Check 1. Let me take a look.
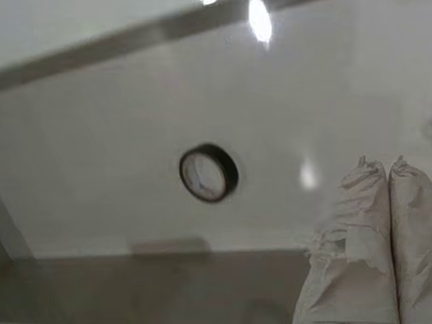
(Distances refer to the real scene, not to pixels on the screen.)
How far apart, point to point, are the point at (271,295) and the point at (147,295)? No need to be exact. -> 164mm
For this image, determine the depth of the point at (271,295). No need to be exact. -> 510mm
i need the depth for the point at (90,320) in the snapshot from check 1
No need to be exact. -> 613mm
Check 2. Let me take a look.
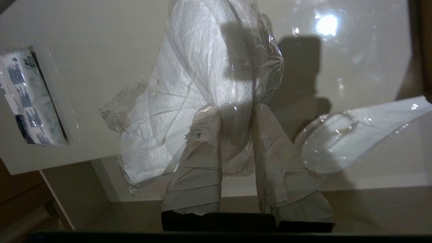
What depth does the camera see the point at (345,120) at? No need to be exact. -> 409mm
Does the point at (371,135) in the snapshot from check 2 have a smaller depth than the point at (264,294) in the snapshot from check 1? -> yes
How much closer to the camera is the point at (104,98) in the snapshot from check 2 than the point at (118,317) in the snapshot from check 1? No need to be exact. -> 83mm
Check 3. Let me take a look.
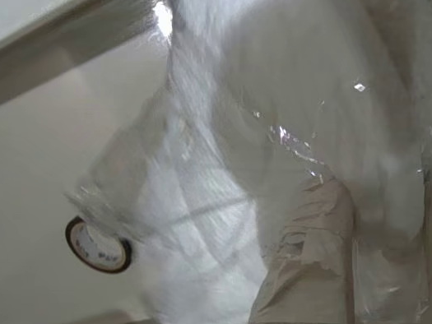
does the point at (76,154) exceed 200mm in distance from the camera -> yes
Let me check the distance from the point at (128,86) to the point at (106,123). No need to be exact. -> 47mm
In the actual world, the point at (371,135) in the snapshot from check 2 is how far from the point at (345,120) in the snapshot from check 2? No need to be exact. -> 57mm
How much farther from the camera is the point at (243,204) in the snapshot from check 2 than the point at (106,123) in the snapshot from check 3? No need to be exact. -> 87mm
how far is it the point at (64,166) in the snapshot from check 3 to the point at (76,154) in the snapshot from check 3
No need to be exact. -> 20mm
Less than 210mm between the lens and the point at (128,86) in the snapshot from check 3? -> no
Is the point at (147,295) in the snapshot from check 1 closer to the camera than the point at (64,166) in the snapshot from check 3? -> no
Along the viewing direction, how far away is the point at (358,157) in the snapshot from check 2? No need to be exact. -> 435mm
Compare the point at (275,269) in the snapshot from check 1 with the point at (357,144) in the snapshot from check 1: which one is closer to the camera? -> the point at (357,144) in the snapshot from check 1
